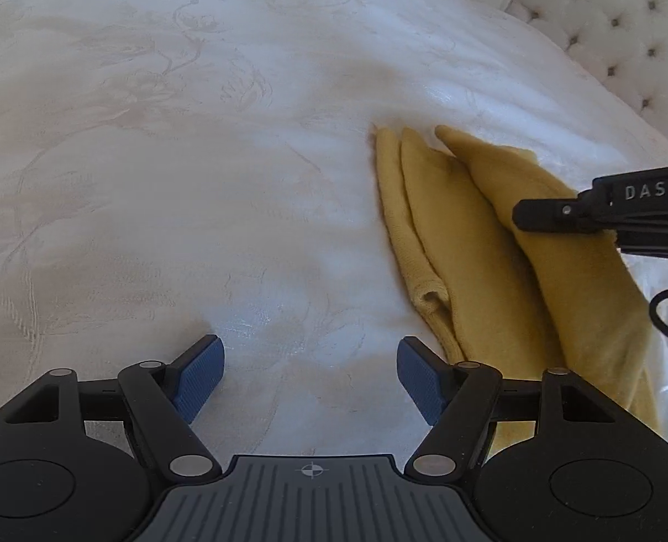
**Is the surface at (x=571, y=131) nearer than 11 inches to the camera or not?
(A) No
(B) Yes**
(A) No

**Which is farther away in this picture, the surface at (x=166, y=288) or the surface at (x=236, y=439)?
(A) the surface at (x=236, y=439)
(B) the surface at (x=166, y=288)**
(B) the surface at (x=166, y=288)

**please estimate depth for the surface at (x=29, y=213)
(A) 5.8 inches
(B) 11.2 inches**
(A) 5.8 inches

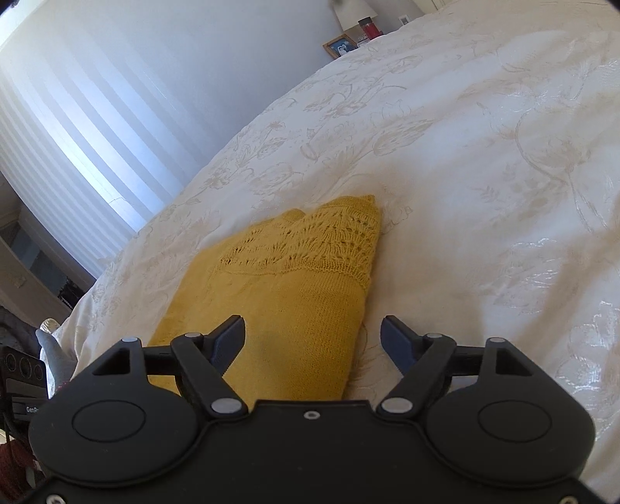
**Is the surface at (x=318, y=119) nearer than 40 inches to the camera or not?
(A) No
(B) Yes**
(B) Yes

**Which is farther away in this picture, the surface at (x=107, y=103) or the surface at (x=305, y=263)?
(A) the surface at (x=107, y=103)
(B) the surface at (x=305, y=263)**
(A) the surface at (x=107, y=103)

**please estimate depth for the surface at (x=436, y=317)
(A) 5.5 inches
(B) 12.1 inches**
(A) 5.5 inches

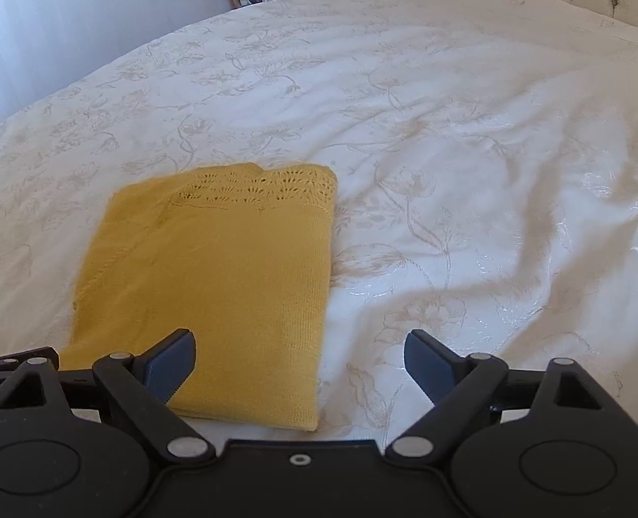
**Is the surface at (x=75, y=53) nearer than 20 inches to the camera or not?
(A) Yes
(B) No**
(B) No

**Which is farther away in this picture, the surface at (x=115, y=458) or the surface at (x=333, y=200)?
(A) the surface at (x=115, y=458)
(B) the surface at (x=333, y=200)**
(B) the surface at (x=333, y=200)

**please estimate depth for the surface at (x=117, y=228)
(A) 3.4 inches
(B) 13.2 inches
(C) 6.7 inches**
(B) 13.2 inches

